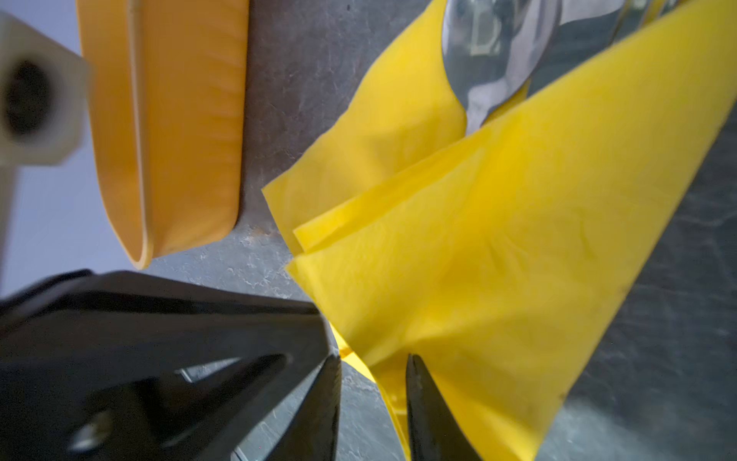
Input: Answer right or left: where is the spoon at (497, 34) relative to the orange-yellow plastic tub at (165, 50) in the photo?
Output: right
Input: Can you tell whether the orange-yellow plastic tub at (165, 50) is farther from the camera or closer to it than the spoon at (497, 34)?
Output: farther
Input: Based on this camera view, which vertical direction (up or down) moves the gripper toward the orange-yellow plastic tub at (165, 50)?
Output: up
